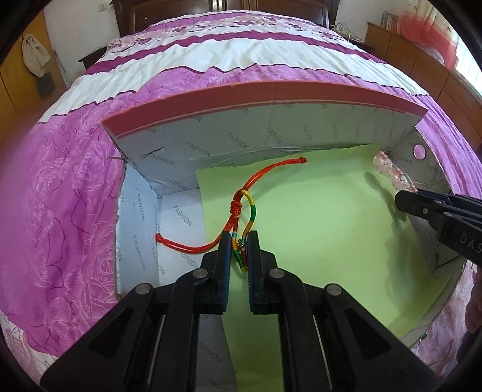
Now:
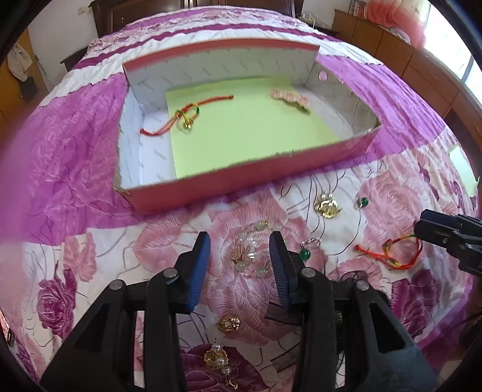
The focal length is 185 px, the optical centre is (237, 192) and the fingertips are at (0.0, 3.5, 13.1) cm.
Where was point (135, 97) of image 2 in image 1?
[141, 175]
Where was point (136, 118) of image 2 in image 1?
[147, 207]
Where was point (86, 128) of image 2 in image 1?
[74, 202]
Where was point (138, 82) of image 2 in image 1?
[142, 154]
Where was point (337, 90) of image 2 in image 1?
[433, 178]
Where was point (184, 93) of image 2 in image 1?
[227, 171]
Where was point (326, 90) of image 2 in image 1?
[417, 172]
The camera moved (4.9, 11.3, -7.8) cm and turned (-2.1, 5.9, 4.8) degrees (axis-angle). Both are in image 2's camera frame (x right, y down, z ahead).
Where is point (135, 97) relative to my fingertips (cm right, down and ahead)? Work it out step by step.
Same point in image 1: (141, 175)
Lens distortion: too large to triangulate
Depth by eye ≈ 19.2 cm
Right of the camera ≈ -13.4 cm
Down from the camera ≈ -12.3 cm
Offset = (right, down, depth) − fingertips = (-13.4, -12.3, 19.2) − (0.0, 3.5, 13.1) = (-13.4, -15.8, 6.1) cm
Between the fingers? no
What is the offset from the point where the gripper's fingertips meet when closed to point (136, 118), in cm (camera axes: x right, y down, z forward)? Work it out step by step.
Same point in image 1: (147, 207)
Lens distortion: too large to triangulate
Depth by eye ≈ 18.9 cm
Right of the camera ≈ -12.4 cm
Down from the camera ≈ -9.1 cm
Offset = (right, down, depth) − fingertips = (-12.4, -9.1, 18.9) − (0.0, 3.5, 13.1) = (-12.4, -12.6, 5.8) cm
Between the fingers? no
